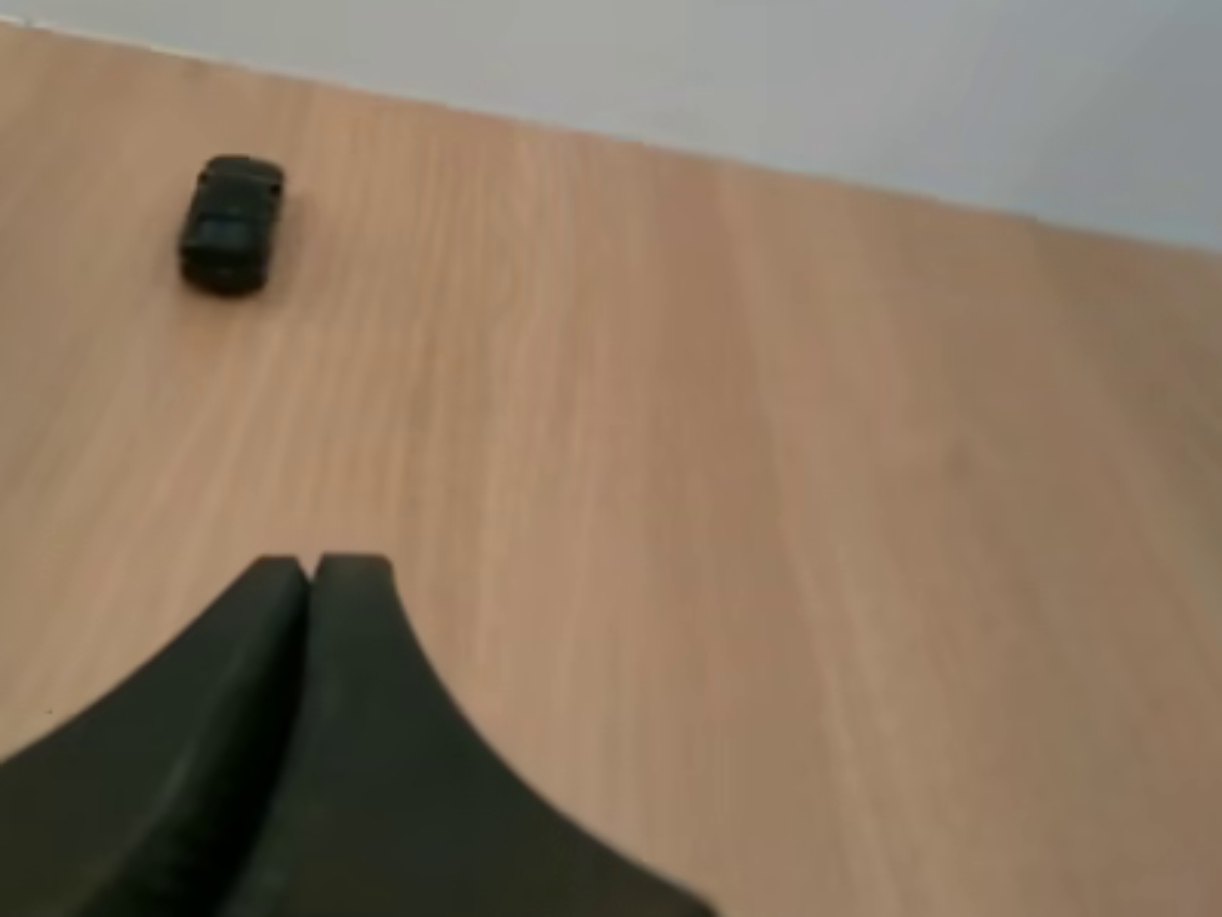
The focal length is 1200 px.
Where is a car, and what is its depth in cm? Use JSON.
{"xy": [232, 220], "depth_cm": 36.3}
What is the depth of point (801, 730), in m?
0.27
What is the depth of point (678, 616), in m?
0.29
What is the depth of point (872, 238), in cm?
46.1
